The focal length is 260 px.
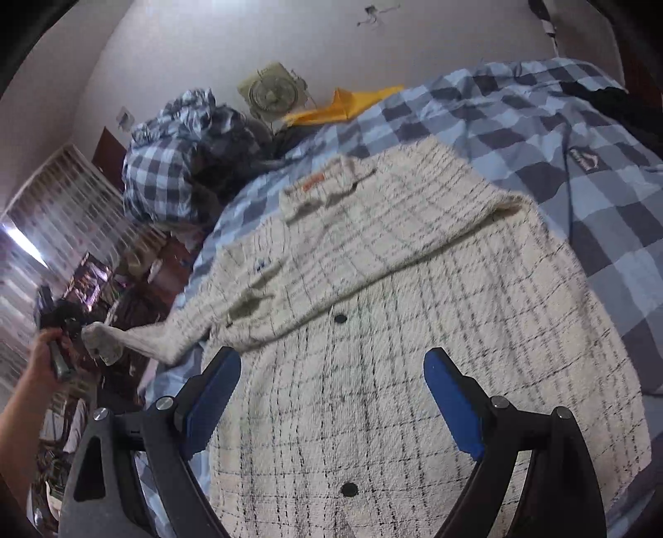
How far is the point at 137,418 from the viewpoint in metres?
0.056

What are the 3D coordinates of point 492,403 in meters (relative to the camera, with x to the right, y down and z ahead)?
(0.056, 0.043, 0.069)

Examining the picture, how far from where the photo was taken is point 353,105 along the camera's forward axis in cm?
76.1

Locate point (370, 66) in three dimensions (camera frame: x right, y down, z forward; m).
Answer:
(0.286, -1.593, 1.368)

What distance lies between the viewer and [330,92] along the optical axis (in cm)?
152.1

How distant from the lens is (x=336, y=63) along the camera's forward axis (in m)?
1.359

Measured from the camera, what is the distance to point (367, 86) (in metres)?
1.489

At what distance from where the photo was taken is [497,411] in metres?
0.064

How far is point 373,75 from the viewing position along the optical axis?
142.0 cm

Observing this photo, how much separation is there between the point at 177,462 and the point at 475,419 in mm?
89

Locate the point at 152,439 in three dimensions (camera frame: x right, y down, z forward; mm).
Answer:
(-52, 46, 50)

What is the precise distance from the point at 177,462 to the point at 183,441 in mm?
13

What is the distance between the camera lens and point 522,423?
5.6 cm

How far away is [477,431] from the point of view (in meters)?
0.062
